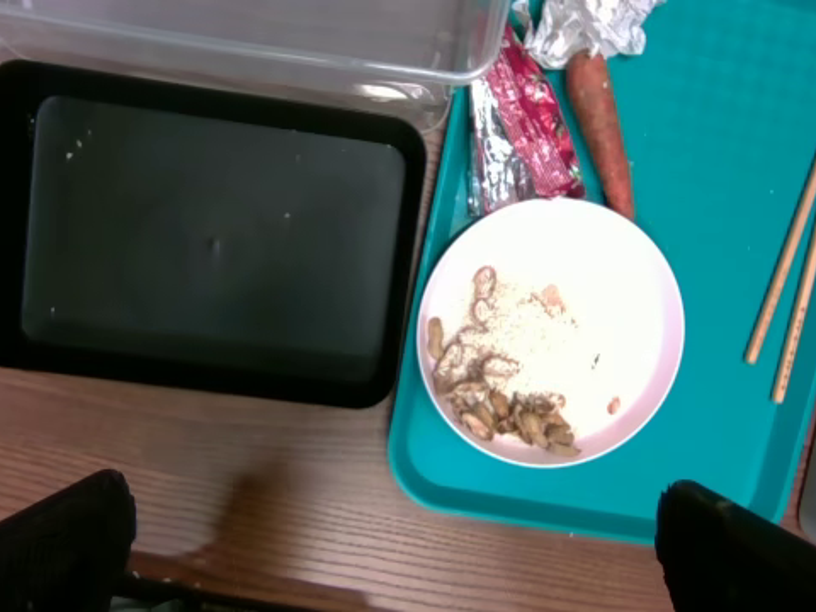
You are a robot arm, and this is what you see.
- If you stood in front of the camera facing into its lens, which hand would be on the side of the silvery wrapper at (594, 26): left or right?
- left
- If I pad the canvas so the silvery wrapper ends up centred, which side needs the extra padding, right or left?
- right
